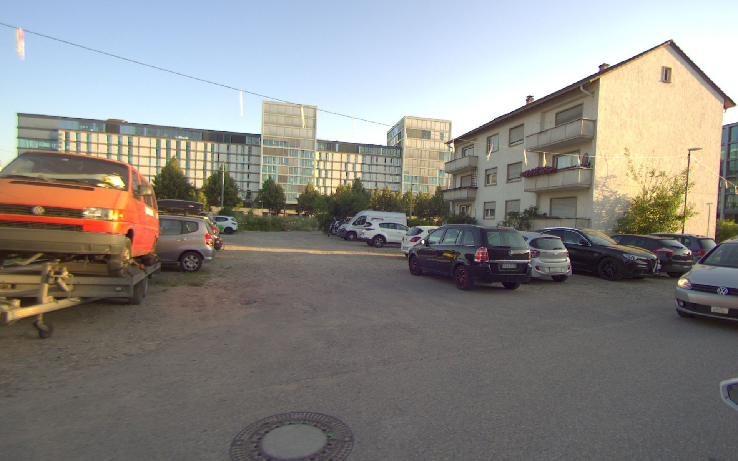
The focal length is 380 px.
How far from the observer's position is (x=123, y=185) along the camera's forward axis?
5992 mm

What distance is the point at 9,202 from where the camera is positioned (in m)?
4.80

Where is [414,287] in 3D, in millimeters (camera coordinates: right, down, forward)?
(1035, 1269, 9208)

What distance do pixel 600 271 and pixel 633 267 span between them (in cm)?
92

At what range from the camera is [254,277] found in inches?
383

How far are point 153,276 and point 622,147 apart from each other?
80.4ft

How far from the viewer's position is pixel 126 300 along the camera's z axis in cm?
680

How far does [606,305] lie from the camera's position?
26.4 ft

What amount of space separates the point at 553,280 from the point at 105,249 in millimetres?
11175

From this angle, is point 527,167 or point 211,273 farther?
point 527,167

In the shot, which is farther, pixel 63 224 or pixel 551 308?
pixel 551 308

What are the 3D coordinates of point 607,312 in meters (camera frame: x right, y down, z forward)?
(4.52, 1.47, 7.26)

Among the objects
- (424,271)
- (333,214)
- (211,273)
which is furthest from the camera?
(333,214)

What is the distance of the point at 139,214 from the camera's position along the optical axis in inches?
272

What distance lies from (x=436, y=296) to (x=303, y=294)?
285cm

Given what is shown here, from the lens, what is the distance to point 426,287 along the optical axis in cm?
930

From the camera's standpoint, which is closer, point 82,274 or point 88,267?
point 82,274

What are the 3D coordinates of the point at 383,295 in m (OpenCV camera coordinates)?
(0.26, 1.28, 8.10)

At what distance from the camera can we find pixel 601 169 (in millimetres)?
22243

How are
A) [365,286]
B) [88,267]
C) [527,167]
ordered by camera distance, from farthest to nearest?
1. [527,167]
2. [365,286]
3. [88,267]

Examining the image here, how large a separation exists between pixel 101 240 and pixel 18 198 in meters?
1.01

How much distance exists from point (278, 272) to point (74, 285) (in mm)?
5832

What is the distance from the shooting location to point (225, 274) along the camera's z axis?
10.4 m
